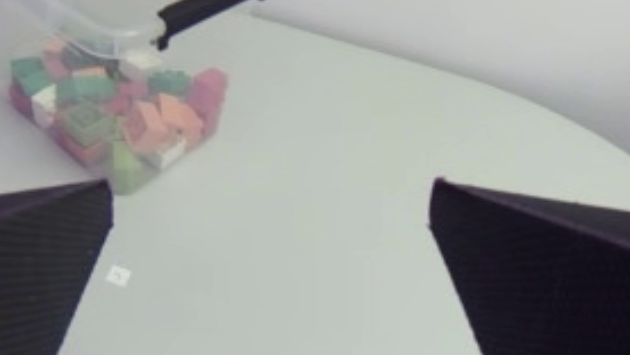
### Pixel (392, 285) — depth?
The depth is 422 mm.

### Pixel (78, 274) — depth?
The depth is 86 mm.

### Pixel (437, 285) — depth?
The depth is 430 mm.

